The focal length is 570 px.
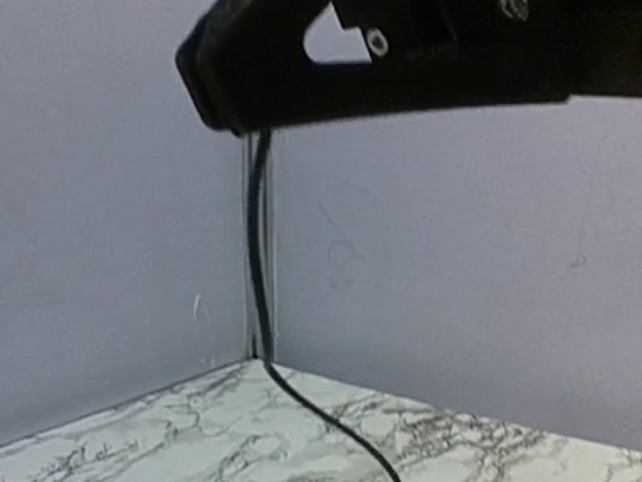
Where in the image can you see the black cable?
[355, 435]

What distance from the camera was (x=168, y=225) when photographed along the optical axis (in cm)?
70.7

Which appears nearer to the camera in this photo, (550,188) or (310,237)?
(550,188)

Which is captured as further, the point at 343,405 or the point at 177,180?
the point at 177,180

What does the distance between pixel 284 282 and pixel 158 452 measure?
360 millimetres

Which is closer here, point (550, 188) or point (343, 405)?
point (550, 188)

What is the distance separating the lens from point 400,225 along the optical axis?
69.5 cm

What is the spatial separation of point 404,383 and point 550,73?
64.4cm

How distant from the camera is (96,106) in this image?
0.612 metres

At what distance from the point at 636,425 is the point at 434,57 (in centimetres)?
58.4

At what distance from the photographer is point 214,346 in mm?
776

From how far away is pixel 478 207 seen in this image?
63.0cm

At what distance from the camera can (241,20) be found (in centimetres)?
7.7

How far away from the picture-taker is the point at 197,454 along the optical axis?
1.658 ft

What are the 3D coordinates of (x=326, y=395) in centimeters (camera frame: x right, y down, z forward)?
(0.7, 18.2, 65.4)

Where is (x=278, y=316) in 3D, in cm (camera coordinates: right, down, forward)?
(-6.4, 11.2, 83.4)

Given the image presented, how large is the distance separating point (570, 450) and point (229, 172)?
561mm

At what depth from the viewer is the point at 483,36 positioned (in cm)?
10.5
